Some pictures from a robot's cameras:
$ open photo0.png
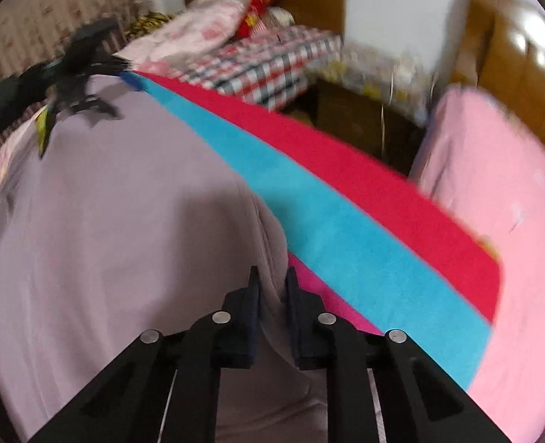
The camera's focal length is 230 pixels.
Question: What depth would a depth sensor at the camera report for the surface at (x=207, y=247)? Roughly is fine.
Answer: 172 millimetres

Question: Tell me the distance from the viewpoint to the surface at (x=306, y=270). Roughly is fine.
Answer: 159 millimetres

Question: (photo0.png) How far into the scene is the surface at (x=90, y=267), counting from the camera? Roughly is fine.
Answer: 162 millimetres

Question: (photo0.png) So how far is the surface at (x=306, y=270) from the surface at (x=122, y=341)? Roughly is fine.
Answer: 156 millimetres

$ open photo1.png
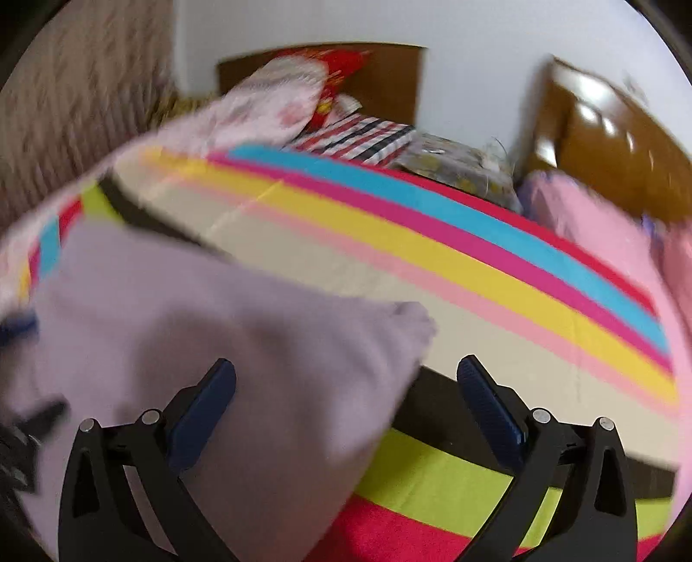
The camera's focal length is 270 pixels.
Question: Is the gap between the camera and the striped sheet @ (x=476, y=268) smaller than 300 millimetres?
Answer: yes

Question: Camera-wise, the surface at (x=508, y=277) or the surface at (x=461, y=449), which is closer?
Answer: the surface at (x=461, y=449)

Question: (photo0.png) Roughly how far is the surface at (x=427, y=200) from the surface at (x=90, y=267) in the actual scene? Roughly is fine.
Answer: 330 millimetres

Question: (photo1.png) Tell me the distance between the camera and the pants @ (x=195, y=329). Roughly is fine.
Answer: 128 millimetres

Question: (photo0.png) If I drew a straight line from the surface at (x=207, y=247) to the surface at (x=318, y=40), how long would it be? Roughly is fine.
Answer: 1161 millimetres

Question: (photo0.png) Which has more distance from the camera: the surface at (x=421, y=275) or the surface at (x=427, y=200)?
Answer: the surface at (x=427, y=200)

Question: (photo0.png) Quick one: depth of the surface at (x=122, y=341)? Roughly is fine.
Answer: 134 millimetres

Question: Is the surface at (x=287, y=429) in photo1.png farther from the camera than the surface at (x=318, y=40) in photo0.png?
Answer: no

